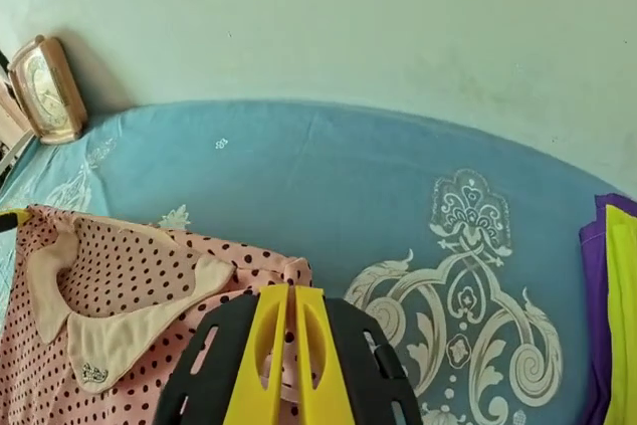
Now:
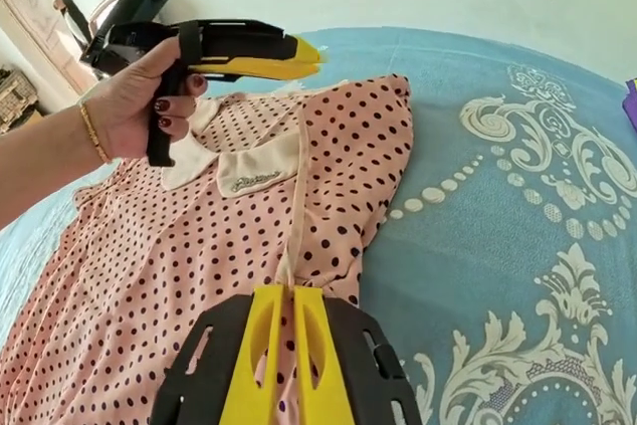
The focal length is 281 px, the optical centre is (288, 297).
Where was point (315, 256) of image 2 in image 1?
out of view
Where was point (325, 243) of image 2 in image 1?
out of view
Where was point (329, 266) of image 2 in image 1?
out of view
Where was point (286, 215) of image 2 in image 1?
out of view
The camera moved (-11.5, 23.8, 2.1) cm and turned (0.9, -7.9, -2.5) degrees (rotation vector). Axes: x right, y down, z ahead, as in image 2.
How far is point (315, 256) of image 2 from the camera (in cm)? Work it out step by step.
Match in image 1: out of view, so can't triangulate
Estimated depth: about 21.2 cm
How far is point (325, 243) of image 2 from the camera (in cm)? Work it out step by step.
Match in image 1: out of view, so can't triangulate
Estimated depth: about 21.3 cm
